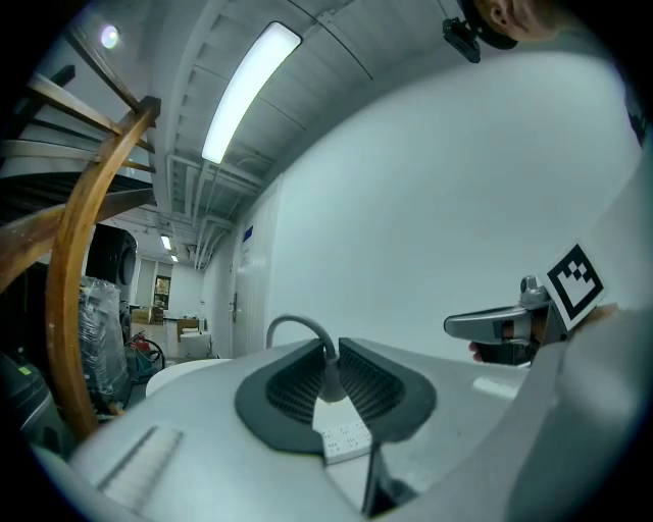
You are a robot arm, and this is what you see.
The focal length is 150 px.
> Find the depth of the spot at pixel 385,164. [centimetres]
51.5 centimetres from the camera.
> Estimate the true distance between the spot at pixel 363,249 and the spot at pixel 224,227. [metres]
About 2.491 metres apart.
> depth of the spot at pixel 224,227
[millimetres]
It's about 2188 millimetres away.
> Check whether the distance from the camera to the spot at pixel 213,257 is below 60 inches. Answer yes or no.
No.
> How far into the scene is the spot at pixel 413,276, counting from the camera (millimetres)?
I'd say 398 millimetres.
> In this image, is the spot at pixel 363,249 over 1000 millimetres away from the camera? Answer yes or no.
No.
